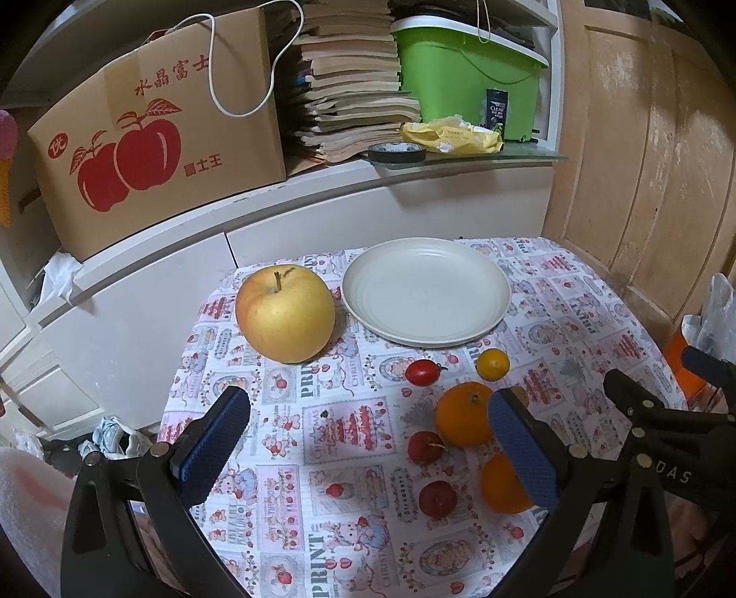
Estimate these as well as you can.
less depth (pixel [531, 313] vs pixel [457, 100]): pixel [531, 313]
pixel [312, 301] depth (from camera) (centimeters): 23
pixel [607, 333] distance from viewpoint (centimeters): 25
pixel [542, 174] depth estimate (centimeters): 61
